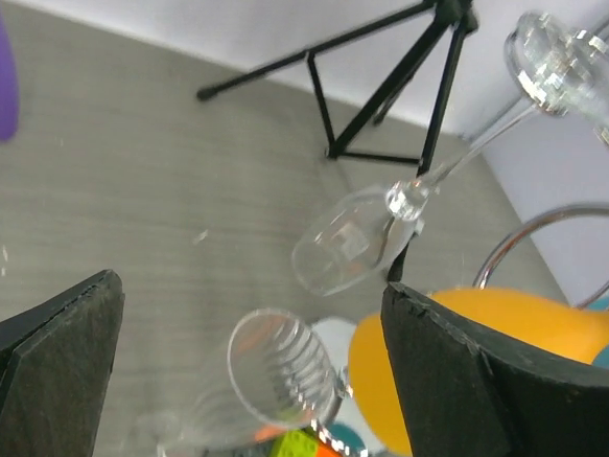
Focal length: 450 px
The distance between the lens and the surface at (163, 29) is 64.2 cm.
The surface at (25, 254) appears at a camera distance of 36.9 cm.
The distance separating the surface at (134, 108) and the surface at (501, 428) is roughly 55.1 cm.
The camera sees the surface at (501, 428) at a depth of 7.9 cm.
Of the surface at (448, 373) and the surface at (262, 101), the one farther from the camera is the surface at (262, 101).
